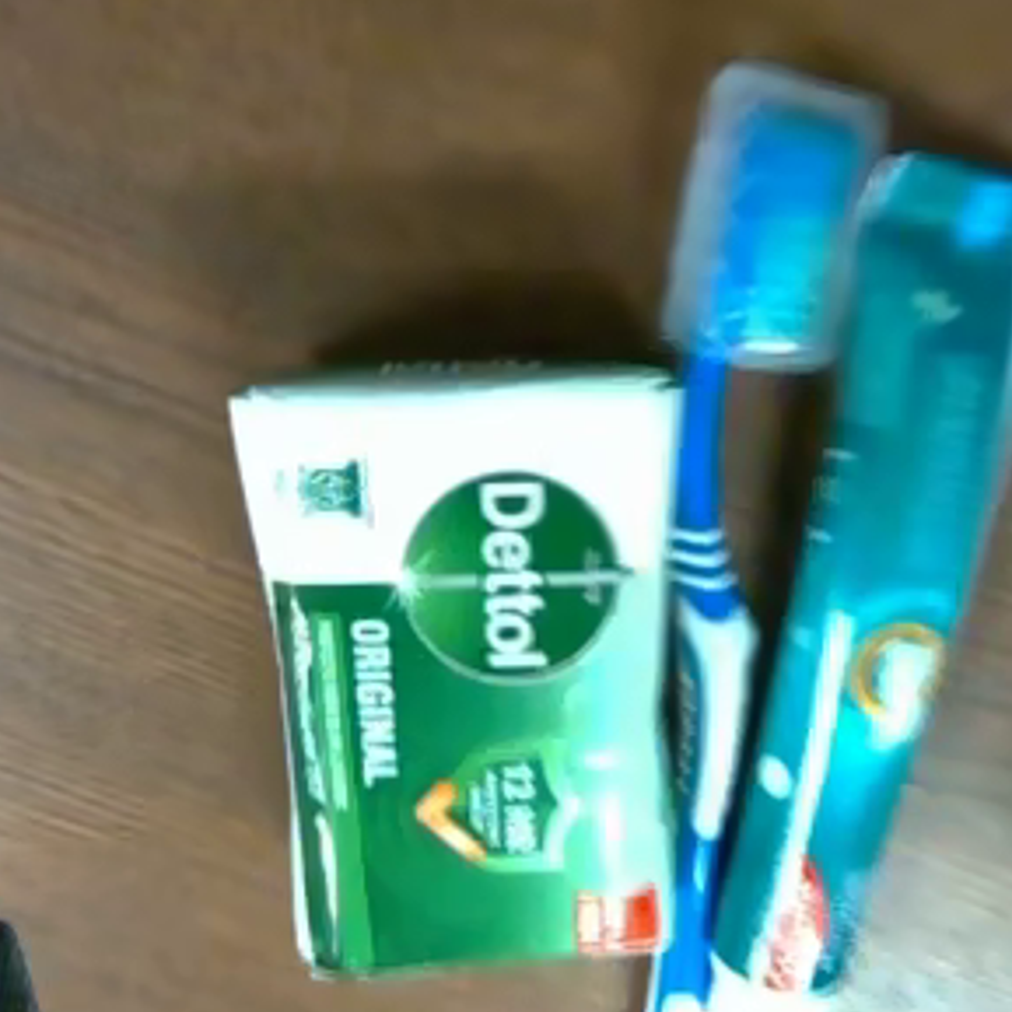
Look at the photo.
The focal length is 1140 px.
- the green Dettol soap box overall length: 3.4 inches
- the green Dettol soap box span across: 2.0 inches
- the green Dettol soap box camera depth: 5.7 inches
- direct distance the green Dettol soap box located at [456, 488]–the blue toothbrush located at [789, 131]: 2.4 inches
